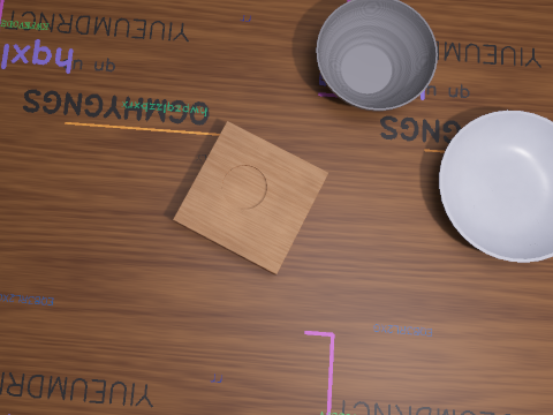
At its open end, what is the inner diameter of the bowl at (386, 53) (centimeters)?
11.5 centimetres.
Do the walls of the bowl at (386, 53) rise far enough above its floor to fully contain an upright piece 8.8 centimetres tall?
No.
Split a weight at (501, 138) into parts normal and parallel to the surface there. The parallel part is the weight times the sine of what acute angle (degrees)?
33°.
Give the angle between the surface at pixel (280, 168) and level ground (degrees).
0°.
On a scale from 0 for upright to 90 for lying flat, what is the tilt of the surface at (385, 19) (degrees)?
37°.
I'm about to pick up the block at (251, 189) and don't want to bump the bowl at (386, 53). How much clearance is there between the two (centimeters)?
6.8 centimetres.
